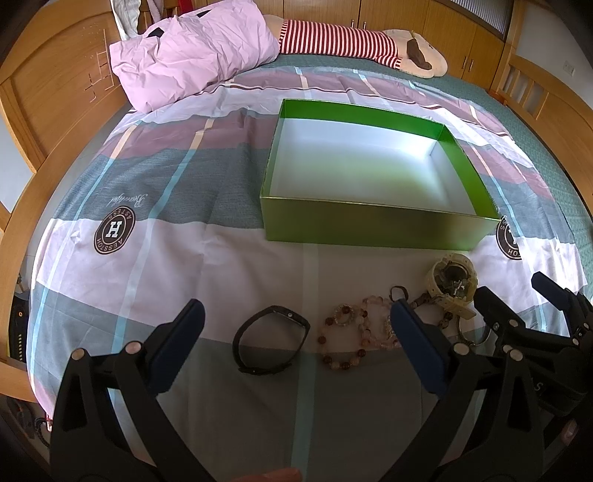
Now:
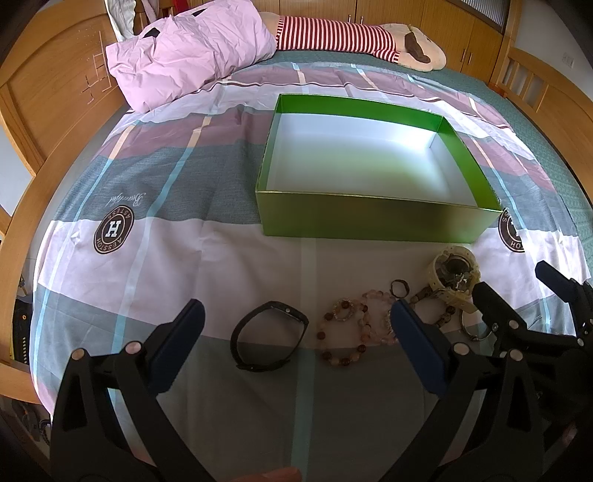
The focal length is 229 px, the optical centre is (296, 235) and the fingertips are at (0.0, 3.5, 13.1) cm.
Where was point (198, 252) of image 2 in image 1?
[200, 255]
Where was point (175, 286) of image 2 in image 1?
[177, 289]
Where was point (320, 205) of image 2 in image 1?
[323, 213]
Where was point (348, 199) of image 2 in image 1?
[350, 206]
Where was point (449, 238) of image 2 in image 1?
[448, 246]
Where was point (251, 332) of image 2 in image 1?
[253, 336]
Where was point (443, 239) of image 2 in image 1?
[442, 247]
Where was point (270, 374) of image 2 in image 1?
[271, 377]
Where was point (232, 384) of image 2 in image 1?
[234, 387]
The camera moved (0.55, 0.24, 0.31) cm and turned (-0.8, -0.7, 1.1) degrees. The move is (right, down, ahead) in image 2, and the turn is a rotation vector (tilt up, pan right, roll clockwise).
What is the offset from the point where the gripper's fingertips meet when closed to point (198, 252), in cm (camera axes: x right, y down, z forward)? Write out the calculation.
Same point in image 1: (200, 255)
Lens distortion: small
Without the rotation = (200, 255) rotated by (0.8, 0.7, -1.1) degrees = (204, 253)
Parallax in x = 204 - 198 = 6 px, too small to triangulate
Estimated depth ~ 23.4 cm
Right of the camera ~ -10.7 cm
Down from the camera ~ 1.8 cm
From the fingertips = (right, down, depth) - fingertips = (-10.7, 1.8, 23.4) - (0.0, 3.5, 13.1) = (-10.7, -1.7, 10.3) cm
Would closing now pinch that exact spot? no
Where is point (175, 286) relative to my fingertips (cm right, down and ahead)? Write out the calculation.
Same point in image 1: (177, 289)
Lens distortion: too large to triangulate
Estimated depth ~ 21.3 cm
Right of the camera ~ -12.8 cm
Down from the camera ~ 5.3 cm
From the fingertips = (right, down, depth) - fingertips = (-12.8, 5.3, 21.3) - (0.0, 3.5, 13.1) = (-12.8, 1.8, 8.2) cm
Would closing now pinch that exact spot? no
